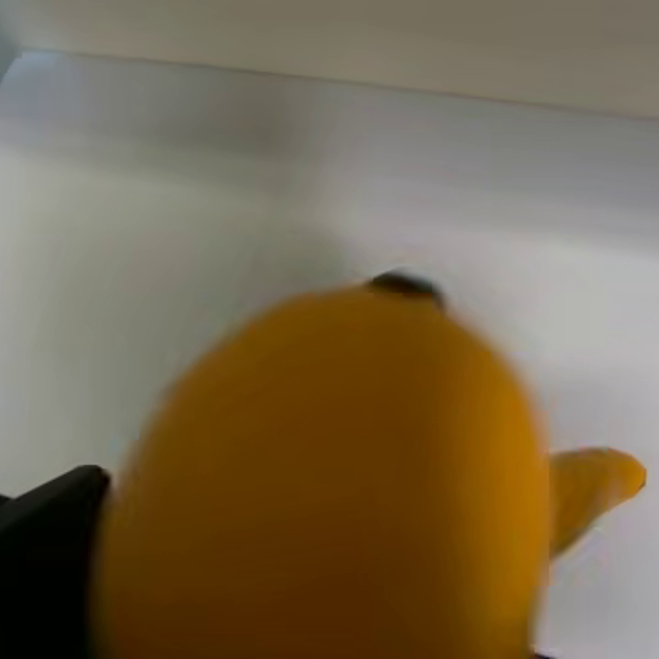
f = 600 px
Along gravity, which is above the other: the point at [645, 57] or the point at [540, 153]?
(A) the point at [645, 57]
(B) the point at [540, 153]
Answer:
(A) the point at [645, 57]
